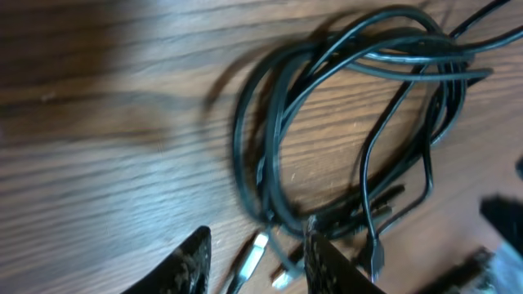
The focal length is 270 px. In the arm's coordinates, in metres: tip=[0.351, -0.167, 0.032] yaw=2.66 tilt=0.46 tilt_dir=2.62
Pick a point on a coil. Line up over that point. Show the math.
Coil: pixel (270, 147)
Where the gripper would land: (220, 179)
Offset right in the image: about 0.024 m
Offset up in the image: about 0.016 m
Image right, in the arm's axes = (cos(yaw), sin(yaw)) = (cos(2.66), sin(2.66)) = (-0.886, 0.463)
Image up, in the arm's axes = (-sin(yaw), cos(yaw)) = (-0.463, -0.886)
Move = offset right * image right + offset up * image up = 0.024 * (-0.886, 0.463) + 0.016 * (-0.463, -0.886) = (-0.029, -0.003) m
Target = tip + move = (0.351, -0.167) + (-0.029, -0.003) = (0.322, -0.170) m
Length of the move = sqrt((-0.029)^2 + (-0.003)^2) = 0.029 m
Already lined up (within 0.02 m)? 0.029 >= 0.02, so no
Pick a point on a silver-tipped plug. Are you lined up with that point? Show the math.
Silver-tipped plug: pixel (255, 250)
Where the gripper would land: (220, 179)
Offset right in the image: about 0.018 m
Offset up in the image: about -0.057 m
Image right, in the arm's axes = (cos(yaw), sin(yaw)) = (cos(2.66), sin(2.66)) = (-0.886, 0.463)
Image up, in the arm's axes = (-sin(yaw), cos(yaw)) = (-0.463, -0.886)
Move = offset right * image right + offset up * image up = 0.018 * (-0.886, 0.463) + (-0.057) * (-0.463, -0.886) = (0.010, 0.059) m
Target = tip + move = (0.351, -0.167) + (0.010, 0.059) = (0.361, -0.108) m
Length of the move = sqrt(0.010^2 + 0.059^2) = 0.060 m
Lined up (within 0.02 m)? 0.060 >= 0.02, so no
